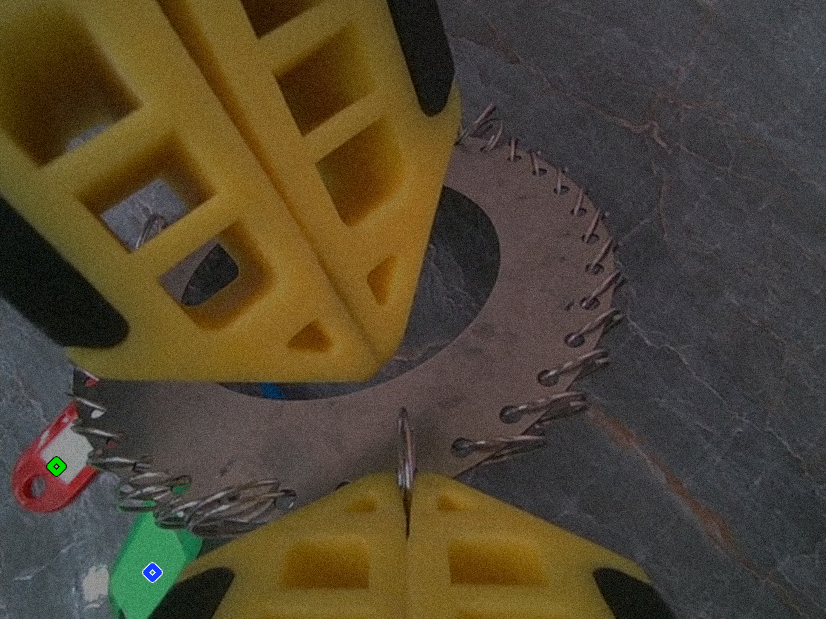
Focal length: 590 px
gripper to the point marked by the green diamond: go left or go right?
Left.

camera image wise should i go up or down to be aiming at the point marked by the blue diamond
Down.

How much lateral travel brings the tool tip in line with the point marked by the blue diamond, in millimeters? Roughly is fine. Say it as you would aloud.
Sixty-seven millimetres to the left.

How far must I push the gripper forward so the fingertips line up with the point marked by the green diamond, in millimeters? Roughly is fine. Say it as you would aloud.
Sixty-one millimetres.

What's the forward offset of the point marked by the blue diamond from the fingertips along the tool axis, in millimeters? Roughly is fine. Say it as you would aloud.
Thirty-three millimetres.

